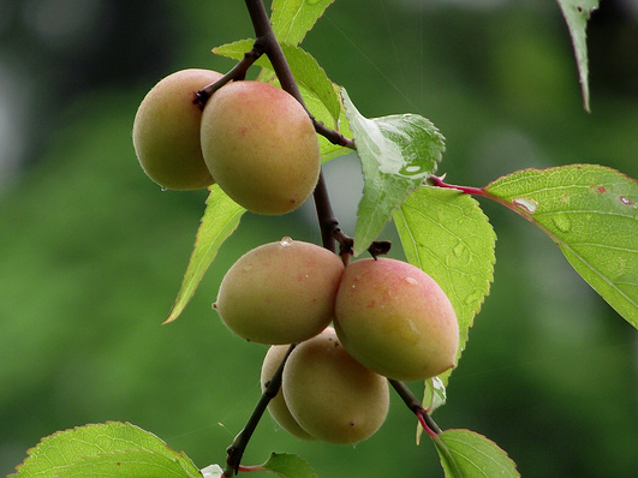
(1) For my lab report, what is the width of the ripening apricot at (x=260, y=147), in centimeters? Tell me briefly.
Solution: For the ripening apricot at (x=260, y=147), the width is 3.4 cm.
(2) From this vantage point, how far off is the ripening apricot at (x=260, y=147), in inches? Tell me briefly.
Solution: From the lens, the ripening apricot at (x=260, y=147) is about 12.2 in away.
